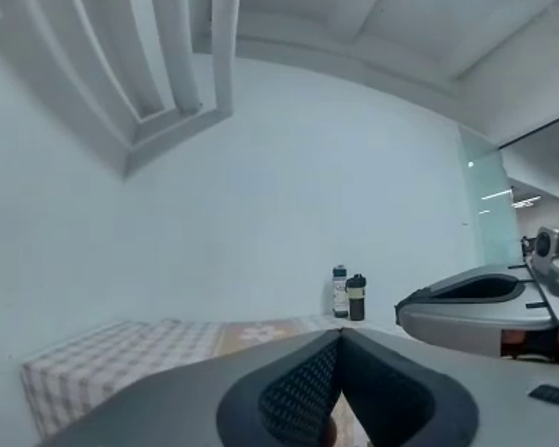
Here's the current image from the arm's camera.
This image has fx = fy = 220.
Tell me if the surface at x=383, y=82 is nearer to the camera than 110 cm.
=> No
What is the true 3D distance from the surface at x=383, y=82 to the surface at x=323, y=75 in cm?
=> 83
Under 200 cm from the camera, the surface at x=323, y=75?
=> Yes
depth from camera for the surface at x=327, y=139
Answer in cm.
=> 130
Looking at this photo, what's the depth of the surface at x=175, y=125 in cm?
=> 119
